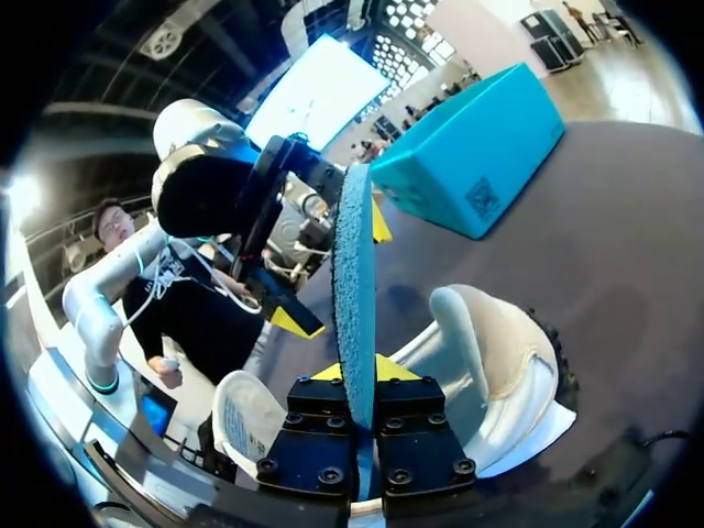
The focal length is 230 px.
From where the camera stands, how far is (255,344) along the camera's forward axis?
0.827 m

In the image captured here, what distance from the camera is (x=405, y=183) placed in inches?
13.26

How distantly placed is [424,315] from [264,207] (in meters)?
0.209

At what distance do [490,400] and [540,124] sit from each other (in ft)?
1.265

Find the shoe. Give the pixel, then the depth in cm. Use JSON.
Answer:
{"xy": [501, 352], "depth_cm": 6.7}

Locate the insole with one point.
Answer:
(353,286)

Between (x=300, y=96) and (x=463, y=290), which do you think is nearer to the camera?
(x=463, y=290)

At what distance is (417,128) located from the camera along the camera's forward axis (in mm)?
529

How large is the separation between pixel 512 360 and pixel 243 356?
985 millimetres

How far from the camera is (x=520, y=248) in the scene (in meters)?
0.211

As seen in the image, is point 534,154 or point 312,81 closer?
point 534,154

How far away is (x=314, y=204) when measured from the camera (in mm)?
3124

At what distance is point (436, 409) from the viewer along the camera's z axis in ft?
0.230

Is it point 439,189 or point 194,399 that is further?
point 194,399

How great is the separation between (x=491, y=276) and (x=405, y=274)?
161 mm

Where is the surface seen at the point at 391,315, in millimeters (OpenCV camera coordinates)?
(33, 63, 322)

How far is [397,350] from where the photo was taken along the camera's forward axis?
26.3cm

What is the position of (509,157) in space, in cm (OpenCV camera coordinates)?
(18.9, -15.0, 23.9)

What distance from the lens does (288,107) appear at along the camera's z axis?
1.306 meters
